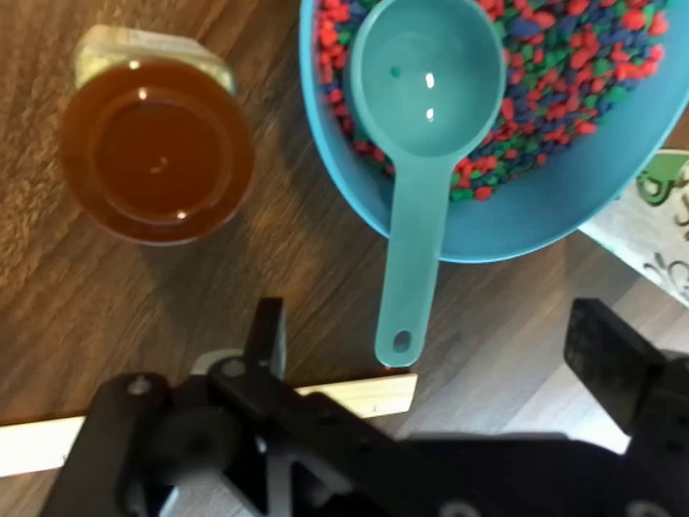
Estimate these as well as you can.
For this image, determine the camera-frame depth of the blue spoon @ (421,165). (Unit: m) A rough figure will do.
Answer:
0.20 metres
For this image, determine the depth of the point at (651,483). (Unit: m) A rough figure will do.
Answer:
0.08 metres
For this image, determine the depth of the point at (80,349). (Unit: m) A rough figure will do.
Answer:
0.25 metres
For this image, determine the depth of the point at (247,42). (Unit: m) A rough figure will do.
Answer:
0.22 metres
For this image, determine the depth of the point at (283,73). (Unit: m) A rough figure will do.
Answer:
0.23 metres
